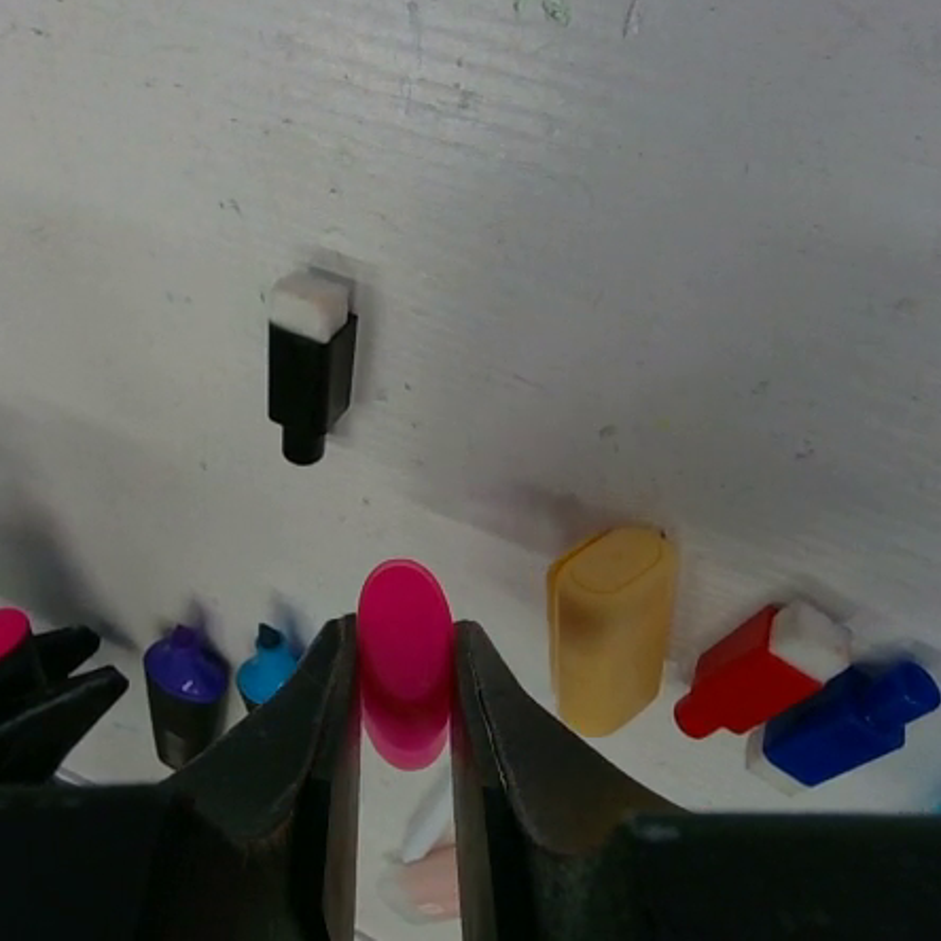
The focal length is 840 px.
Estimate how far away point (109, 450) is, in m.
0.214
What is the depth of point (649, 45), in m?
0.104
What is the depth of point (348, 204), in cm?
13.8
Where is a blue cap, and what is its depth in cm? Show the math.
Position in the image: (183, 666)
Opposite edges: (165, 637), (205, 703)
Span in the image = √((205 − 165)² + (703 − 637)²) = 77 px
True span ≈ 2.3 cm
Distance from the camera = focal length × true span ÷ span in the image = 840 × 2.3 ÷ 77 = 25.1 cm
